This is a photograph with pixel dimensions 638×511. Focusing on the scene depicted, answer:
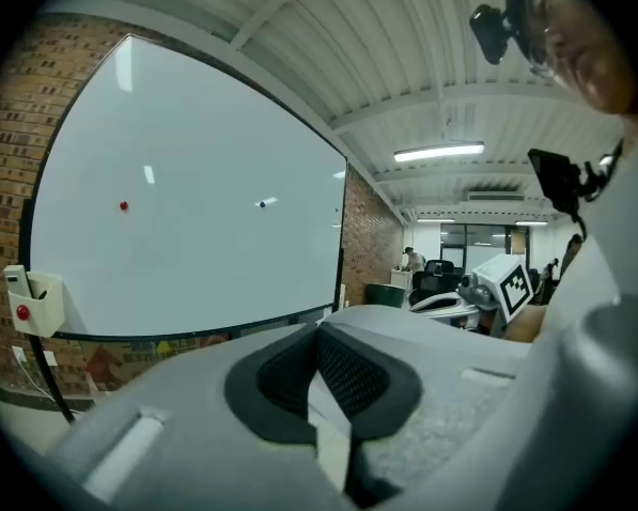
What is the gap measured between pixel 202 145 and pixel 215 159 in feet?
0.185

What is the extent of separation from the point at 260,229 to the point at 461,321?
0.560 m

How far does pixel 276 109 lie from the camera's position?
49.9 cm

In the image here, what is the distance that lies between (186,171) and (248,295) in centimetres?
41.9

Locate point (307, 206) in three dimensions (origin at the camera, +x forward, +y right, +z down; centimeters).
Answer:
(68.0, -5.1, -21.2)

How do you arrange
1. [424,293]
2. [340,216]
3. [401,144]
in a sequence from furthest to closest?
[401,144]
[424,293]
[340,216]

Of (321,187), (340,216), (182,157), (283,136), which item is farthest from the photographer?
(340,216)

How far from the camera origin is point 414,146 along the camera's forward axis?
2.075 m

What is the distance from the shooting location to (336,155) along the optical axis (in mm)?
815

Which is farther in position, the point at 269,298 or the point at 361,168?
the point at 361,168

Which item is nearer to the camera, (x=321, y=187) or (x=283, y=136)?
(x=283, y=136)

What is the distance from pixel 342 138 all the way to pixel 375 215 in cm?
155.3

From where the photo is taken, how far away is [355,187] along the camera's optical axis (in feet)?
7.678

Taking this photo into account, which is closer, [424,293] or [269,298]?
[269,298]

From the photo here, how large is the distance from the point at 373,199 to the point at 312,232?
266.8 centimetres

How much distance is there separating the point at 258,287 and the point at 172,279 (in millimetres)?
266

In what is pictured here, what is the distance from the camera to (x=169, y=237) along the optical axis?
32.2 centimetres

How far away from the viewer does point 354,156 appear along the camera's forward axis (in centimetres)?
230.3

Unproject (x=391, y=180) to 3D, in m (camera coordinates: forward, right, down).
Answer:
(2.976, 1.507, -1.550)

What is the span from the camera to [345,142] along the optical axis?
221.5 cm

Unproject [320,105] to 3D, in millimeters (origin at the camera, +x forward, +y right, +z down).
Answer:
(1524, 15, -1834)

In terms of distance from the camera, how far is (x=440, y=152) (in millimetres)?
1470

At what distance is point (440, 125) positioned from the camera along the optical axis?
1476mm
